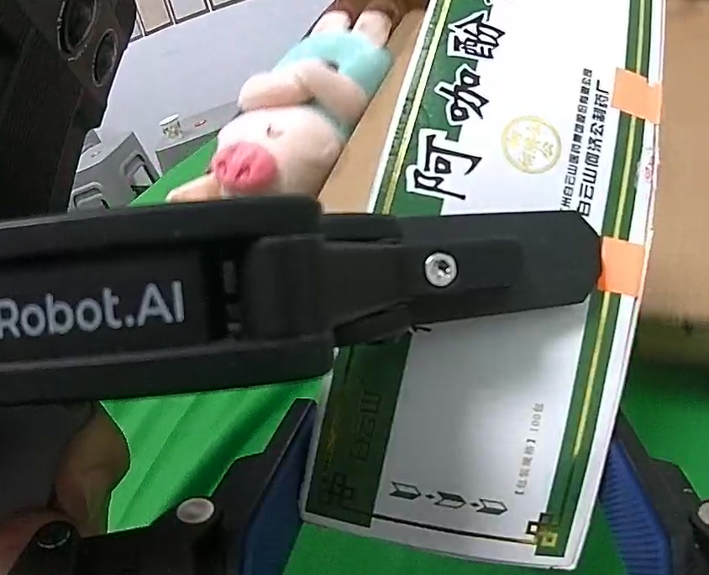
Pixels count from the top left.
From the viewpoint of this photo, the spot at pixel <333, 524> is 97 mm away.
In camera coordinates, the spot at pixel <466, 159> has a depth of 103 mm.
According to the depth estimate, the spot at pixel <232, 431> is 282 mm from the camera.
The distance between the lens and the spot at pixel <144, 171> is 1945 mm.
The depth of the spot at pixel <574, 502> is 89 mm.
